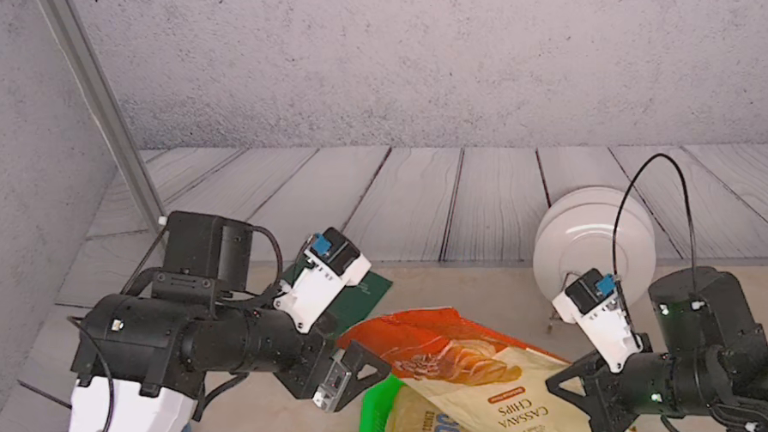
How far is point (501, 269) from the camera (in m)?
1.244
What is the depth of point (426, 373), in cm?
71.0
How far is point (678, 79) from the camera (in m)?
0.990
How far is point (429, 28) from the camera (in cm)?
92.8
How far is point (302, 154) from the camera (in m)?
1.087
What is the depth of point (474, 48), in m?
0.952
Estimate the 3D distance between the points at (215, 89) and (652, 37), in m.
0.661
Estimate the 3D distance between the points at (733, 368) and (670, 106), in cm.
65.0
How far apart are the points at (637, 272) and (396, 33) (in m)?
0.528
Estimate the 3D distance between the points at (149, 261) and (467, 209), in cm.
73.9
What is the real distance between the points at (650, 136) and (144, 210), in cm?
87.3
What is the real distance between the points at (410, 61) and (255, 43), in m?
0.227
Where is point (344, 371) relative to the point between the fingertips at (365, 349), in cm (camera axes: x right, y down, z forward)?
-0.5, 1.3, -10.1
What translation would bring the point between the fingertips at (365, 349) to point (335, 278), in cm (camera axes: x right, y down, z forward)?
-1.5, -6.9, -9.3
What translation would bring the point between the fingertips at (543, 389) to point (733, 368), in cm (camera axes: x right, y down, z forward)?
12.1, -3.8, -17.9
